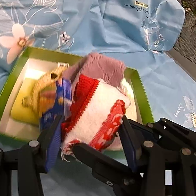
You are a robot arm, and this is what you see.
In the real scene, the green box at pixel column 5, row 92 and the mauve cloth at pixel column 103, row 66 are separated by seventeen centimetres, point to point.
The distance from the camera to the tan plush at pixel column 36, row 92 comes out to twenty-one centimetres.
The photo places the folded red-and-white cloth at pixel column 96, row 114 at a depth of ten centimetres.
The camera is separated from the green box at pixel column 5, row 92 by eighteen centimetres.
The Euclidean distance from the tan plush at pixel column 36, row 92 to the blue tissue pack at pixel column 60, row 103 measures seven centimetres.
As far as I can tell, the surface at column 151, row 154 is seven centimetres from the camera.
